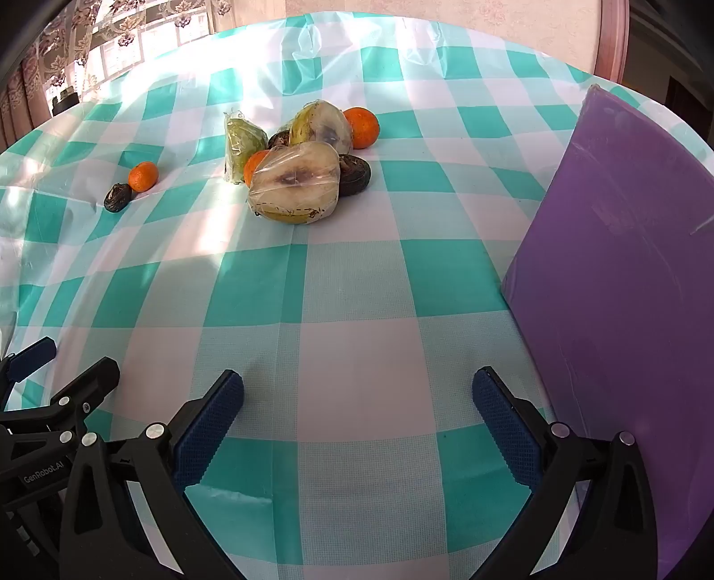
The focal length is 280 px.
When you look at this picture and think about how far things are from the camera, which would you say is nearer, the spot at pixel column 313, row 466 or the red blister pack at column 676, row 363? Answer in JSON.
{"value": null}
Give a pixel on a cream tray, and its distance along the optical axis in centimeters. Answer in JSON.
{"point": null, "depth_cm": null}
